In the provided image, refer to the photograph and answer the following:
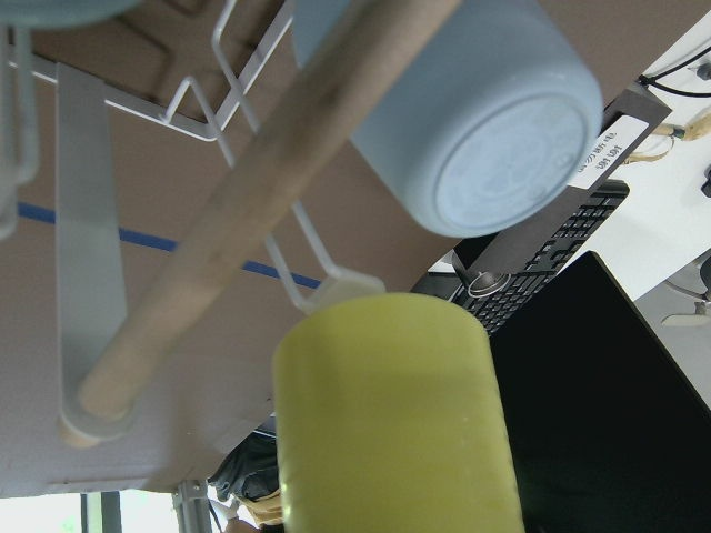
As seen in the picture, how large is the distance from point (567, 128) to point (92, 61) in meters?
0.210

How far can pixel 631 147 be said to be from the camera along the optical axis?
486 millimetres

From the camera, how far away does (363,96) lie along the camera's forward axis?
84 mm

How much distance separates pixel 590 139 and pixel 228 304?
0.320 meters

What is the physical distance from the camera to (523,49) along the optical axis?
4.51 inches

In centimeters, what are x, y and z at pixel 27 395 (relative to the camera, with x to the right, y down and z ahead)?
(-26.3, 10.5, 40.9)

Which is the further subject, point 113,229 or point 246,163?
point 113,229

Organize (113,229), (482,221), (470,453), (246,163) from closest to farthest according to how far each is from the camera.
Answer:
(246,163)
(470,453)
(482,221)
(113,229)

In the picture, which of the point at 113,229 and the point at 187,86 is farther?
the point at 187,86

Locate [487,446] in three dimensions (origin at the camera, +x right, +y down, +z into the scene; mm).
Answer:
(32, 44, 125)

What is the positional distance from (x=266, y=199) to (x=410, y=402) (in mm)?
58

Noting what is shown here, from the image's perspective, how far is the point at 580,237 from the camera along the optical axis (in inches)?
27.03

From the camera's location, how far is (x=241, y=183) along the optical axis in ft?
0.313

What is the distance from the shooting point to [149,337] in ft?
0.384

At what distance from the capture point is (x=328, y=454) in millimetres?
121

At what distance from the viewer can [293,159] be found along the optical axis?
3.56 inches

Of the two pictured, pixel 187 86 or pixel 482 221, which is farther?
pixel 187 86

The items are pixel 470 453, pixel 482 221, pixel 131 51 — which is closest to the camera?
pixel 470 453

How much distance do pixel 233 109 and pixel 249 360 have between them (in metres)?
0.275

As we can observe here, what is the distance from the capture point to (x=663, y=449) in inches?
15.35

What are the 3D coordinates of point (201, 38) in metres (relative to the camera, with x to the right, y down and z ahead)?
(-0.073, -0.106, 0.241)

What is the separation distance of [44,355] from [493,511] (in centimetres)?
37.0

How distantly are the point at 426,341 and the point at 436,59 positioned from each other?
68 mm
